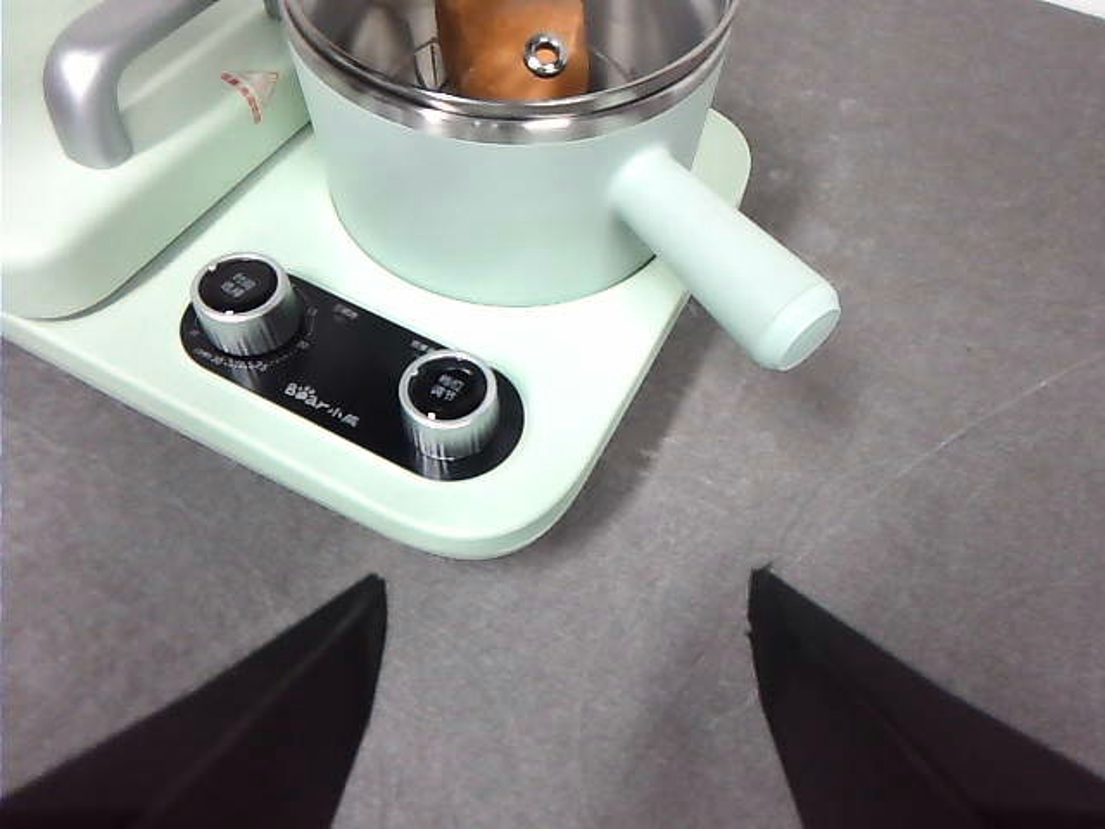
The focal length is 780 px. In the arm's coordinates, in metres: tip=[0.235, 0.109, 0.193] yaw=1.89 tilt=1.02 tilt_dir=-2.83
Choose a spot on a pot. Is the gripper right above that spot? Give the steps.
Pot: pixel (503, 192)
Spot straight below the gripper: (560, 817)
Gap right in the picture: about -0.022 m
Gap up in the picture: about 0.164 m
Picture right, in the arm's axes = (cos(yaw), sin(yaw)) = (cos(1.89), sin(1.89)) = (-0.314, 0.949)
Picture up, in the arm's axes = (-sin(yaw), cos(yaw)) = (-0.949, -0.314)
Move = gap right * picture right + gap up * picture up = -0.022 * (-0.314, 0.949) + 0.164 * (-0.949, -0.314) = (-0.149, -0.072) m
Goal = tip + move = (0.235, 0.109) + (-0.149, -0.072) = (0.086, 0.037) m
Distance to move = sqrt((-0.149)^2 + (-0.072)^2) = 0.165 m
Lined up (within 0.02 m)? 0.165 >= 0.02, so no
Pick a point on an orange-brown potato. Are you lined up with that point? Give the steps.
Orange-brown potato: pixel (503, 42)
Spot straight below the gripper: (560, 817)
Gap right in the picture: about -0.023 m
Gap up in the picture: about 0.220 m
Picture right, in the arm's axes = (cos(yaw), sin(yaw)) = (cos(1.89), sin(1.89)) = (-0.314, 0.949)
Picture up, in the arm's axes = (-sin(yaw), cos(yaw)) = (-0.949, -0.314)
Move = gap right * picture right + gap up * picture up = -0.023 * (-0.314, 0.949) + 0.220 * (-0.949, -0.314) = (-0.202, -0.091) m
Goal = tip + move = (0.235, 0.109) + (-0.202, -0.091) = (0.033, 0.018) m
Distance to move = sqrt((-0.202)^2 + (-0.091)^2) = 0.222 m
Lined up (within 0.02 m)? 0.222 >= 0.02, so no
